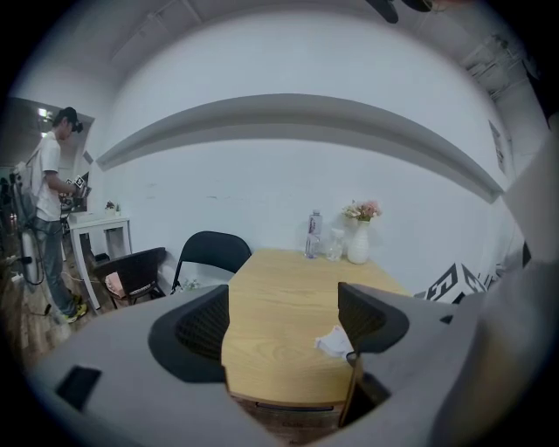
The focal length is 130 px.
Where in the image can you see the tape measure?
[334,342]

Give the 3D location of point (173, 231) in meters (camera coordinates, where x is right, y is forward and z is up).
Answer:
(-0.760, 0.763, -0.069)

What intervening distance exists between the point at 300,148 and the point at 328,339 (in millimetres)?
743

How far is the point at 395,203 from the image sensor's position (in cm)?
59.8

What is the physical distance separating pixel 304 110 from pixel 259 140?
284 millimetres

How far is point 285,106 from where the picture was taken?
54.2 cm

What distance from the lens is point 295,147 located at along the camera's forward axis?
2.063 feet

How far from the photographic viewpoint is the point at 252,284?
1.208 feet

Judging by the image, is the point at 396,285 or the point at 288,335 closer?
the point at 288,335

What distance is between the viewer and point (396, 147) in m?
0.558

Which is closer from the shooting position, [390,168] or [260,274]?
[260,274]

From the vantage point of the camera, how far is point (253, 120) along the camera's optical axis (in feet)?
2.076

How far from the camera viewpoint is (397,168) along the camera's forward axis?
574 millimetres

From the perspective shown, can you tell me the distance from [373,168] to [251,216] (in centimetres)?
70.6

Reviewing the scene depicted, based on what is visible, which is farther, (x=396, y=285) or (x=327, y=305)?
(x=396, y=285)

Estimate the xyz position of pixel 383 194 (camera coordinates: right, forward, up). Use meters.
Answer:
(0.547, 0.602, 0.150)

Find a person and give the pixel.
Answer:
(52, 201)

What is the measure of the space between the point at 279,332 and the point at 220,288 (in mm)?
224

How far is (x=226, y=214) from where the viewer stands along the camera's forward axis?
70.3 centimetres
